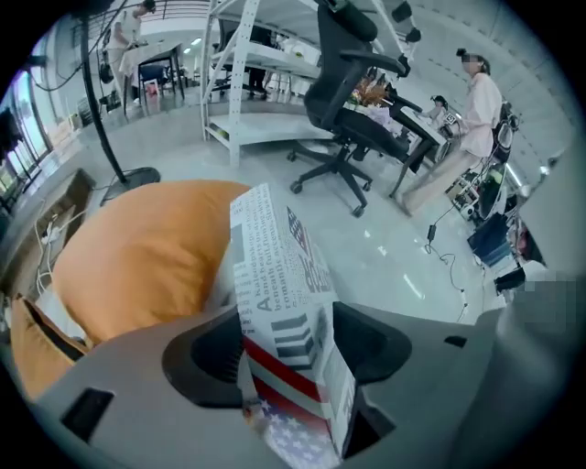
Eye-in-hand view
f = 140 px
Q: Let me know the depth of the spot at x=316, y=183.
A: 35.2 in.
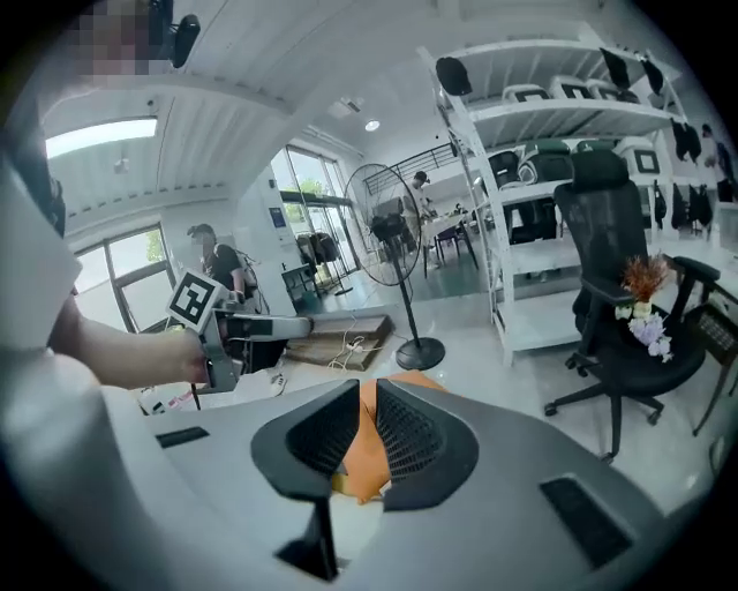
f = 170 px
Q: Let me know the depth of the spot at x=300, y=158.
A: 176.1 in.
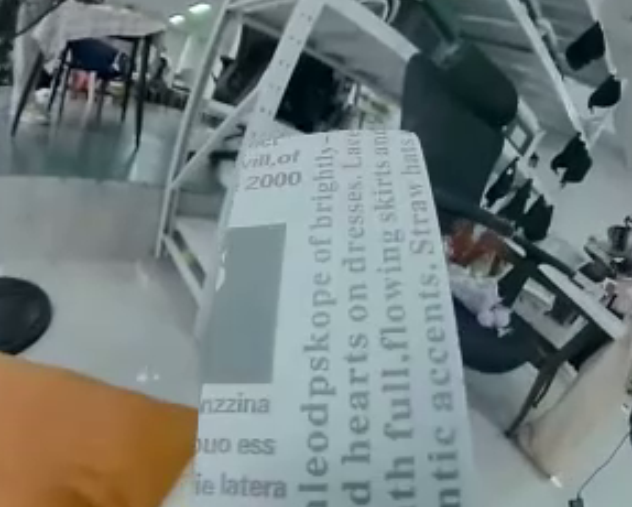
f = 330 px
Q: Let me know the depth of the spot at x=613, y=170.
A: 158.8 in.
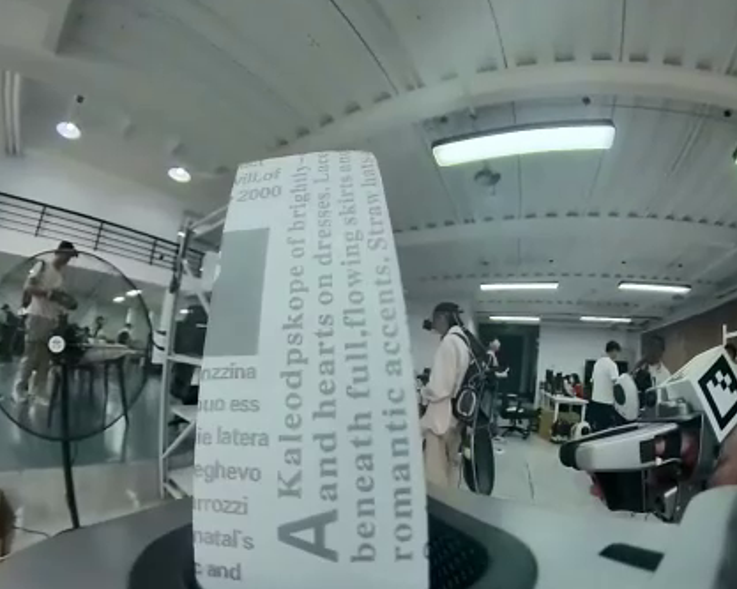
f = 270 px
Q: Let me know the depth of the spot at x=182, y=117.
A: 66.2 in.
